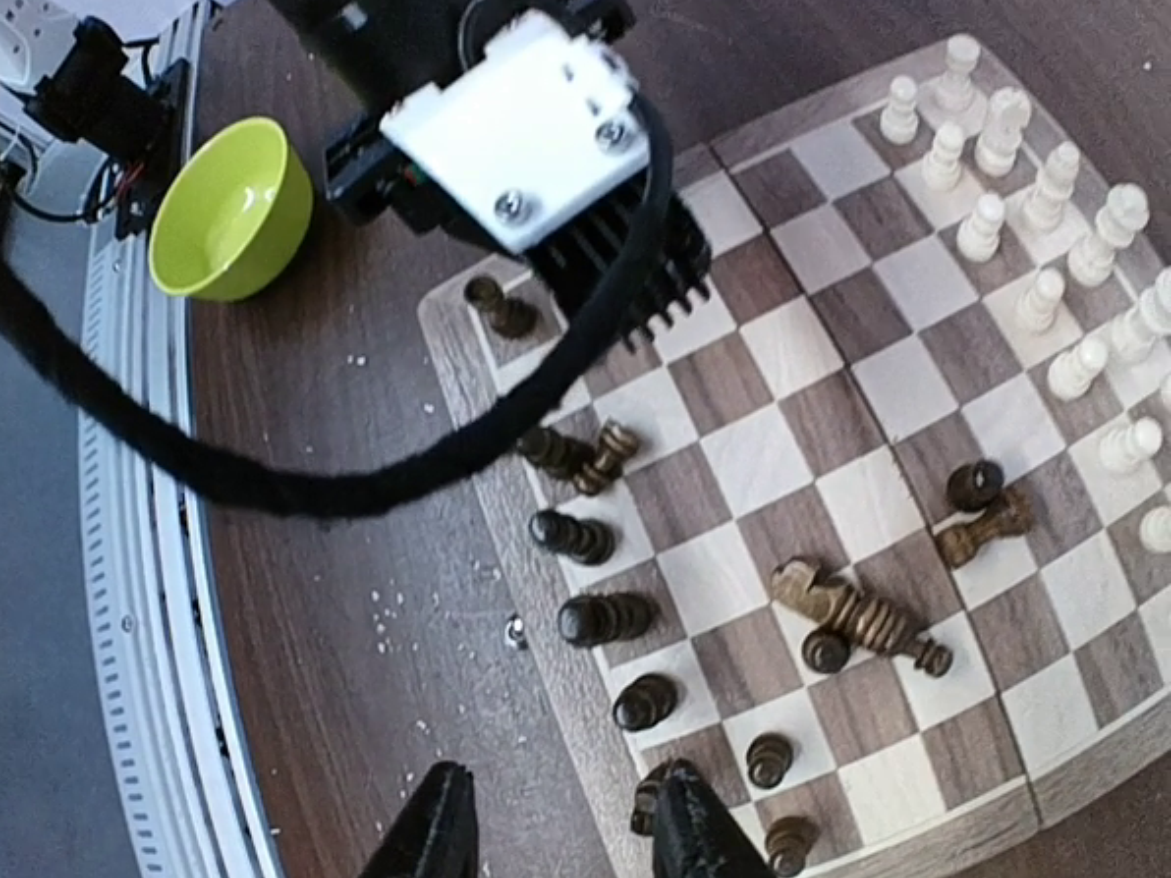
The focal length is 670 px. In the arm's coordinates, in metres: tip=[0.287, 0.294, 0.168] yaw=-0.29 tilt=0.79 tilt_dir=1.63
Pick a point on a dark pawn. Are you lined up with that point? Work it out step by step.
Dark pawn: at (649, 698)
Where the gripper would land if it went straight down: (687, 707)
Error right in the picture ≈ -0.006 m
Error up in the picture ≈ 0.007 m
Picture right, in the arm's axes = (cos(yaw), sin(yaw)) = (cos(-0.29), sin(-0.29)) = (0.958, -0.286)
Picture up, in the arm's axes = (-sin(yaw), cos(yaw)) = (0.286, 0.958)
Move = error right × picture right + error up × picture up = -0.006 × (0.958, -0.286) + 0.007 × (0.286, 0.958) = (-0.004, 0.008) m
Target = tip + move = (0.287, 0.294) + (-0.004, 0.008) = (0.283, 0.302) m
Distance to move = √((-0.004)² + 0.008²) = 0.009 m
Lined up (within 0.02 m)? 0.009 < 0.02, so yes
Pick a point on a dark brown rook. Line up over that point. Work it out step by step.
Dark brown rook: at (513, 319)
Where the gripper would land if it went straight down: (687, 707)
Error right in the picture ≈ -0.056 m
Error up in the picture ≈ 0.145 m
Picture right, in the arm's axes = (cos(yaw), sin(yaw)) = (cos(-0.29), sin(-0.29)) = (0.958, -0.286)
Picture up, in the arm's axes = (-sin(yaw), cos(yaw)) = (0.286, 0.958)
Move = error right × picture right + error up × picture up = -0.056 × (0.958, -0.286) + 0.145 × (0.286, 0.958) = (-0.012, 0.155) m
Target = tip + move = (0.287, 0.294) + (-0.012, 0.155) = (0.275, 0.449) m
Distance to move = √((-0.012)² + 0.155²) = 0.155 m
Already lined up (within 0.02 m)? 0.155 ≥ 0.02, so no
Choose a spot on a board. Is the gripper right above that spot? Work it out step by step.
Board: at (853, 360)
Where the gripper would land if it went straight down: (687, 707)
Error right in the picture ≈ 0.068 m
Error up in the picture ≈ 0.112 m
Picture right, in the arm's axes = (cos(yaw), sin(yaw)) = (cos(-0.29), sin(-0.29)) = (0.958, -0.286)
Picture up, in the arm's axes = (-sin(yaw), cos(yaw)) = (0.286, 0.958)
Move = error right × picture right + error up × picture up = 0.068 × (0.958, -0.286) + 0.112 × (0.286, 0.958) = (0.097, 0.088) m
Target = tip + move = (0.287, 0.294) + (0.097, 0.088) = (0.384, 0.382) m
Distance to move = √(0.097² + 0.088²) = 0.131 m
Lined up (within 0.02 m)? 0.131 ≥ 0.02, so no
